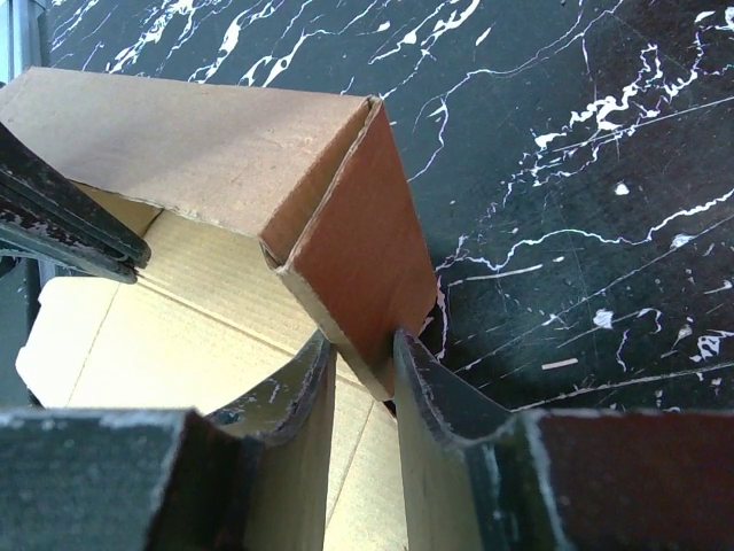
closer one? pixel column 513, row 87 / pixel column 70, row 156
Pixel column 70, row 156.
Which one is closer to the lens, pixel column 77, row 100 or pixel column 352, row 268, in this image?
Pixel column 352, row 268.
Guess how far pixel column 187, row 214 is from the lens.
102 mm.
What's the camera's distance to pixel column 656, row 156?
161 mm.
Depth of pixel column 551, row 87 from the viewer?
187 mm.
